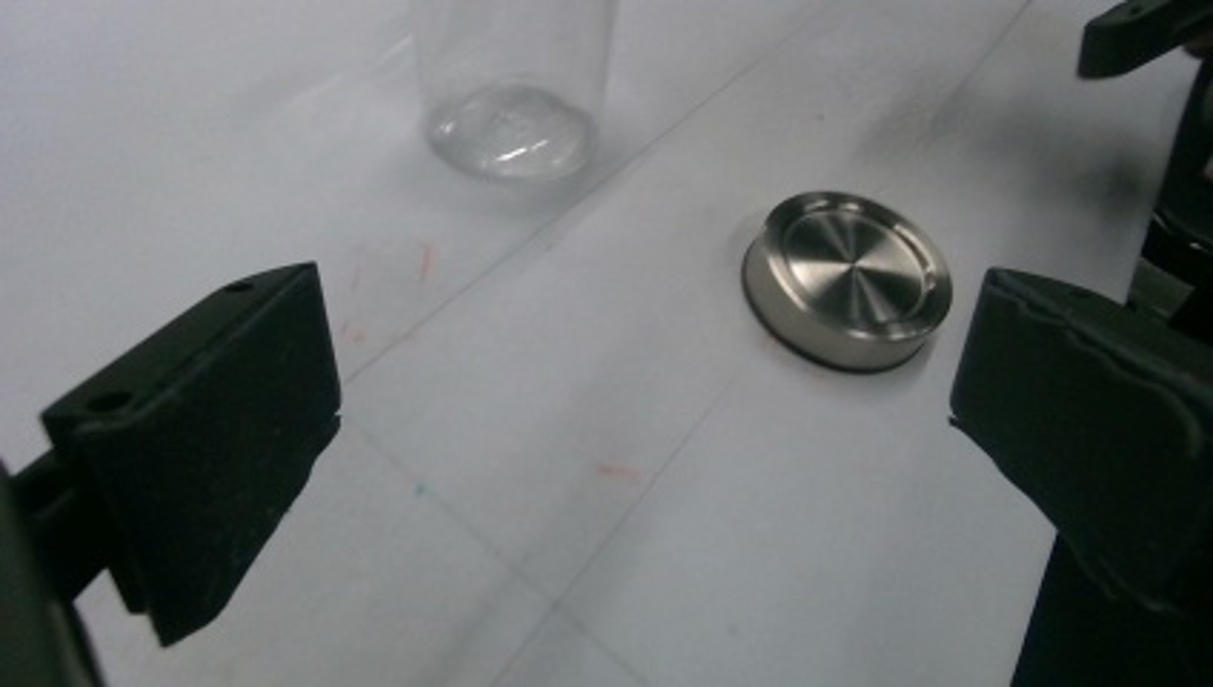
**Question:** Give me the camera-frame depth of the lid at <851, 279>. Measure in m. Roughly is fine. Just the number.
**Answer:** 0.22

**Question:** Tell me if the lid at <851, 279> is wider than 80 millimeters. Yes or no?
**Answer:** no

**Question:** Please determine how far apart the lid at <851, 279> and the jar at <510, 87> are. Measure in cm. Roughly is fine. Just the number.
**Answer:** 15

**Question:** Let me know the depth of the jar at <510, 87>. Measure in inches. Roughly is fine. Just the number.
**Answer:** 10

